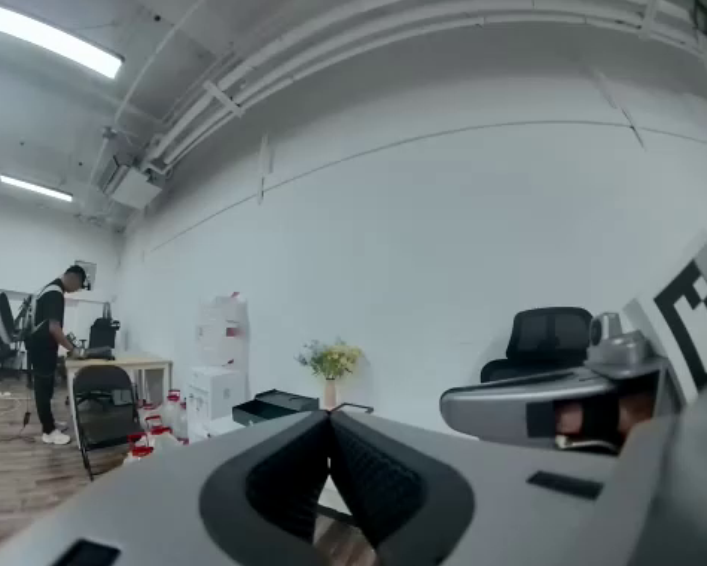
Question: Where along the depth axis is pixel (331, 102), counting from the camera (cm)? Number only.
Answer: 147.4

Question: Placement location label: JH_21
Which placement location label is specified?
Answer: JH_21

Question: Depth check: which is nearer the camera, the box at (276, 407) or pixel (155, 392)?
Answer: box at (276, 407)

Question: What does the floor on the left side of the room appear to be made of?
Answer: The floor appears to be made of wood or a wood-look material.

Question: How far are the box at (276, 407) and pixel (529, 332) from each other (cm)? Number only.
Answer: 97.1

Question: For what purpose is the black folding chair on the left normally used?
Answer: Sitting on

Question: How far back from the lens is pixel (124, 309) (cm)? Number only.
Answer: 269.9

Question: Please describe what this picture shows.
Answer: The picture shows a white-walled room seen past grey and black gripper jaws, with a person standing at a table on the left, a bunch of flowers near the wall, and chairs and boxes around the room.

